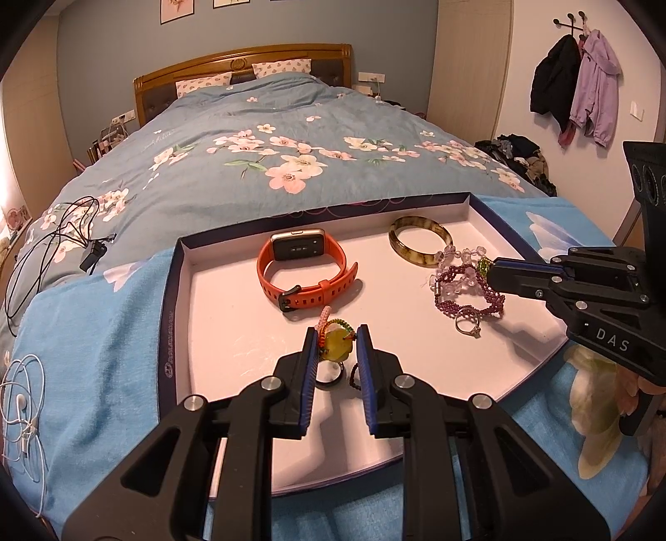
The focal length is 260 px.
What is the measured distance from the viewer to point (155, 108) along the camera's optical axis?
52.51 inches

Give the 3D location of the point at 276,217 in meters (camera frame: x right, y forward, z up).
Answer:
(-0.049, 0.202, 0.042)

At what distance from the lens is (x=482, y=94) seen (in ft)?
4.647

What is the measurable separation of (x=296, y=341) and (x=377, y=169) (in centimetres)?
44.0

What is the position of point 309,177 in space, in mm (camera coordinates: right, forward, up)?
(-48, 433, 161)

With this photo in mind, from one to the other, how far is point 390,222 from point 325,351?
0.505 feet

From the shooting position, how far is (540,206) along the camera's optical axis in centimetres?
31.9

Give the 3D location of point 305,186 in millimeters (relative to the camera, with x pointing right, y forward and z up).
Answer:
(-52, 414, 138)

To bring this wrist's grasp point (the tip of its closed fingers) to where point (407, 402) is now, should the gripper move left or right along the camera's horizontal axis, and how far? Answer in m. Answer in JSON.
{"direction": "right", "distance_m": 0.023}

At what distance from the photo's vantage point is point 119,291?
166 mm

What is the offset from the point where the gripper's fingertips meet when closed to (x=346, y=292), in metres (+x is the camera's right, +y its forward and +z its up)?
(0.008, 0.055, 0.017)

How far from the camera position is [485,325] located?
0.167m

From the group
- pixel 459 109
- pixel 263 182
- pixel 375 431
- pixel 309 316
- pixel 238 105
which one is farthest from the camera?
pixel 459 109

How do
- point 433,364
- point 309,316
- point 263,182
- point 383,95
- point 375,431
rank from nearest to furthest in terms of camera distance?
point 375,431 → point 433,364 → point 309,316 → point 263,182 → point 383,95

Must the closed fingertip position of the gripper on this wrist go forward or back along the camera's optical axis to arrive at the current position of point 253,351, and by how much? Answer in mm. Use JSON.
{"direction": "forward", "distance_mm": 19}

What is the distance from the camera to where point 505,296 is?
0.186 meters

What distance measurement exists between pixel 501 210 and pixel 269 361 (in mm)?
319

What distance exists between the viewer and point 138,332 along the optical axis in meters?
0.145

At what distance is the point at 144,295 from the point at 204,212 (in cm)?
21.9

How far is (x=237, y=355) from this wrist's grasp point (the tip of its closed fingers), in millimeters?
67

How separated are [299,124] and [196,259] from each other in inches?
31.33

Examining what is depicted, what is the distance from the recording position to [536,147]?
110.8 centimetres

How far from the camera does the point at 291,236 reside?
192 millimetres

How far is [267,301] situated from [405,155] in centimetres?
62.0

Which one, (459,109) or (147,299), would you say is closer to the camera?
(147,299)

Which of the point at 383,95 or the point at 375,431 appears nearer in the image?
the point at 375,431

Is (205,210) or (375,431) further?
(205,210)
